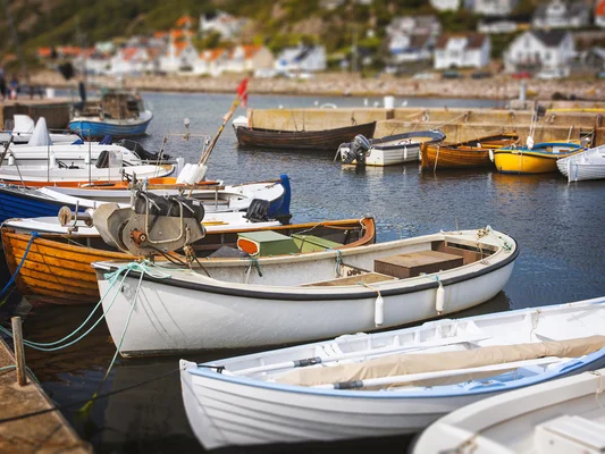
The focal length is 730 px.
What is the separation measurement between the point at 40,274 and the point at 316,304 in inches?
177

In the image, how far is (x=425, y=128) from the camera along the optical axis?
3443 cm

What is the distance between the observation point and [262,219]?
45.3 feet

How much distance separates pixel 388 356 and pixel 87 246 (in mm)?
5995

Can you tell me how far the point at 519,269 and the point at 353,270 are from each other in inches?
179

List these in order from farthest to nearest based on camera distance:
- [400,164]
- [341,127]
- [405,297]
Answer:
[341,127] > [400,164] > [405,297]

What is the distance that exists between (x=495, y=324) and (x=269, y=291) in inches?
113

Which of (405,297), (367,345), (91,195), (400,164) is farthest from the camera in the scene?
(400,164)

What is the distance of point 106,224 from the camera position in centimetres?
865

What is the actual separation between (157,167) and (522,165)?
1425 cm

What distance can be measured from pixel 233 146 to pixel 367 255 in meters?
25.2

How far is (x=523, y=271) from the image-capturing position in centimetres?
1407

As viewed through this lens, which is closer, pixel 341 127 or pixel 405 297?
pixel 405 297

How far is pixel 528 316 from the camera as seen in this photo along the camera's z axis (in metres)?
9.25

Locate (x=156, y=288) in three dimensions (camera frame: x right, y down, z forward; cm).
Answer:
(-179, 76, 889)

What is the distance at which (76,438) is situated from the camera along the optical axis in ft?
21.8

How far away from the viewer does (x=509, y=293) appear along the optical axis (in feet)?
42.2

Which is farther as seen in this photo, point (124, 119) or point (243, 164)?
point (124, 119)

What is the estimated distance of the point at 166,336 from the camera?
935 cm

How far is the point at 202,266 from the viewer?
10103 millimetres

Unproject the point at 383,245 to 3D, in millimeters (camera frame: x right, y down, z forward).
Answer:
(1300, 302, 11733)

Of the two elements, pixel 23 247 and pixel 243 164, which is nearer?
pixel 23 247

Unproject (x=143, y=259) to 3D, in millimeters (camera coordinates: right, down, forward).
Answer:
(-2052, 418, 9392)
